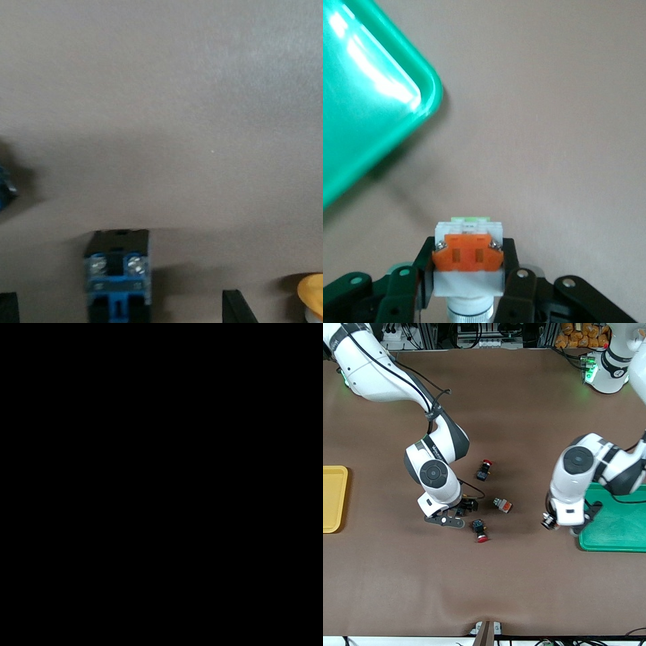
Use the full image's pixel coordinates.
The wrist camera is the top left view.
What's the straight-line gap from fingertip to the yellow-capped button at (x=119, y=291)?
1.1 centimeters from the fingertips.
